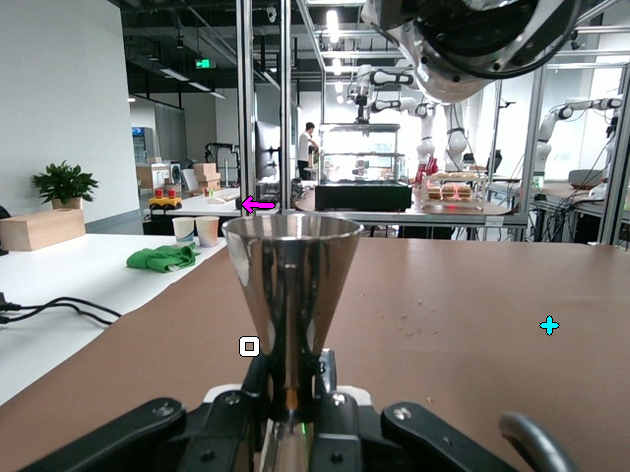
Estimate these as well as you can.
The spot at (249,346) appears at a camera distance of 55.4 centimetres.
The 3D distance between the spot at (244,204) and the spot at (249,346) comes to 80.2 centimetres.
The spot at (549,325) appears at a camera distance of 62.6 centimetres.
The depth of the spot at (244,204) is 129.4 centimetres.
